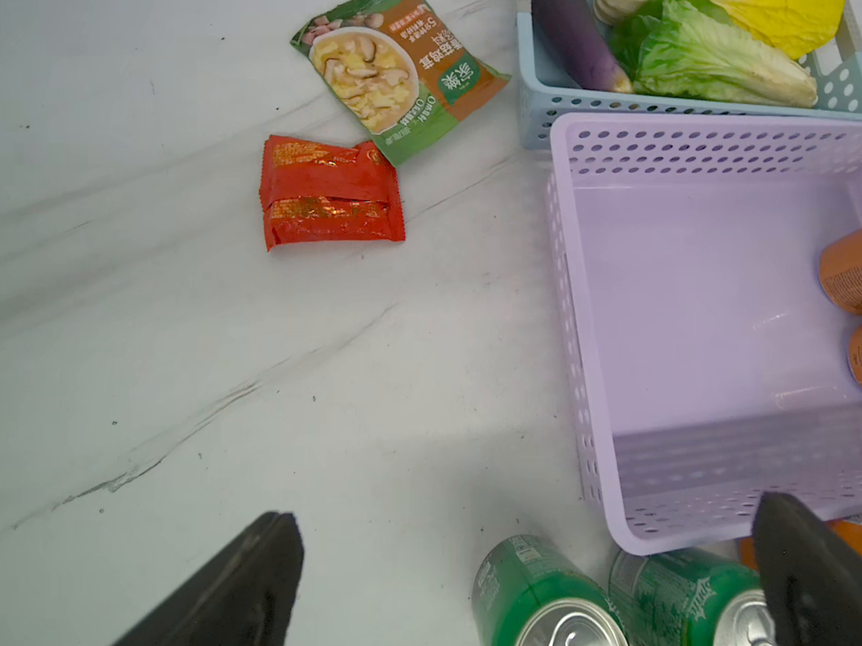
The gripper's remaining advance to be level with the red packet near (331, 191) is 251 mm.
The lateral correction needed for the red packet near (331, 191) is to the left.
